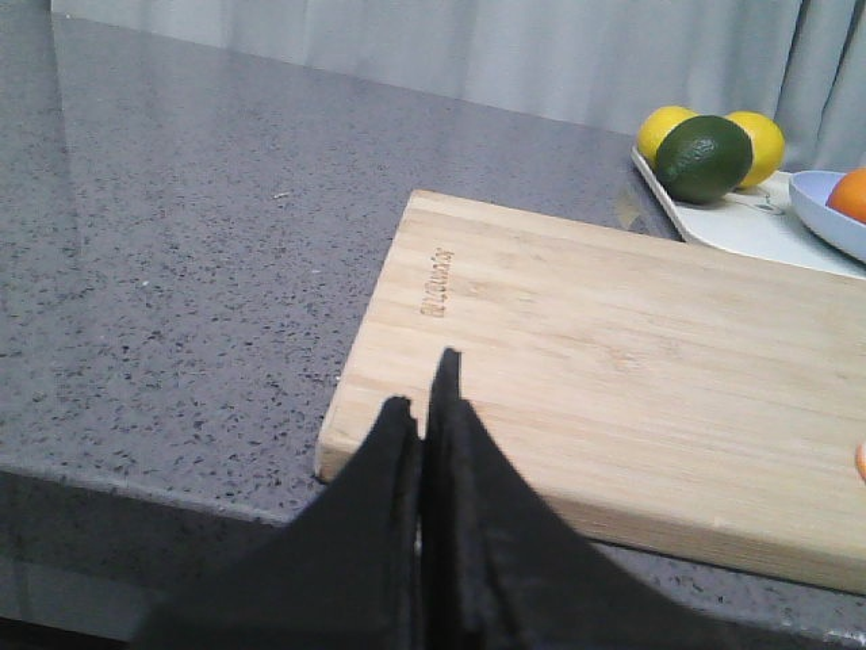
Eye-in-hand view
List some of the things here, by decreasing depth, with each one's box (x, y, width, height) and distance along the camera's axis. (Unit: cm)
yellow lemon: [636, 106, 61, 63], 59.0 cm
yellow lemon: [727, 111, 58, 77], 56.8 cm
light blue bowl: [789, 171, 77, 92], 55.4 cm
white cutting board: [632, 149, 234, 130], 52.9 cm
wooden cutting board: [317, 191, 549, 402], 24.8 cm

